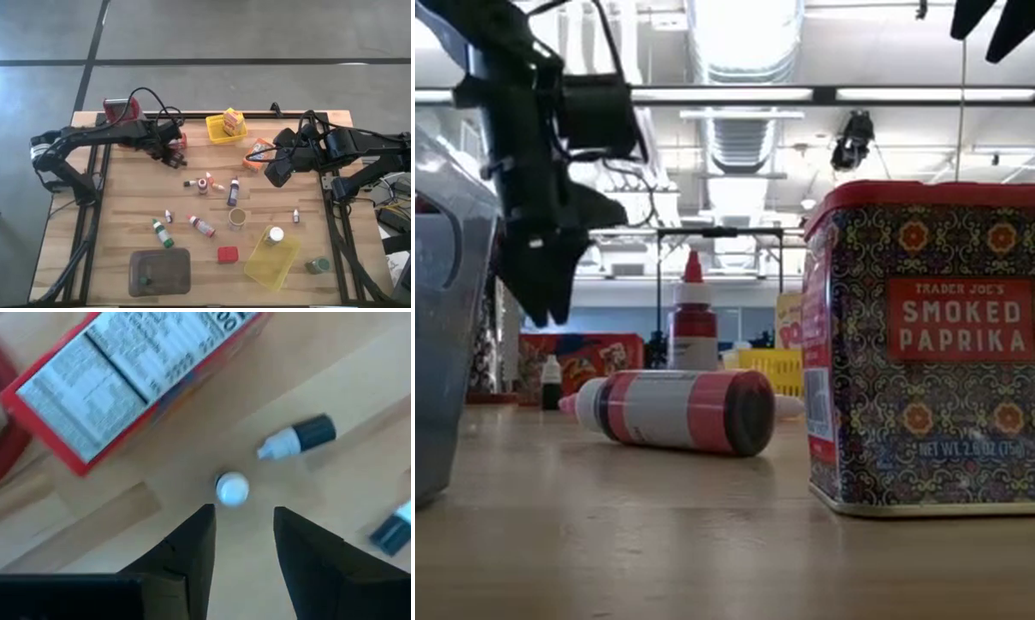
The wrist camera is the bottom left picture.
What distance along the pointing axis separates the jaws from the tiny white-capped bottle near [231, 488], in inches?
approximately 1.7 inches
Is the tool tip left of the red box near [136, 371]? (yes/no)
no
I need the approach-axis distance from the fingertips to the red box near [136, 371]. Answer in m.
approximately 0.011 meters
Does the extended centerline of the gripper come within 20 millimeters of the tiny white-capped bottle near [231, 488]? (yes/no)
yes
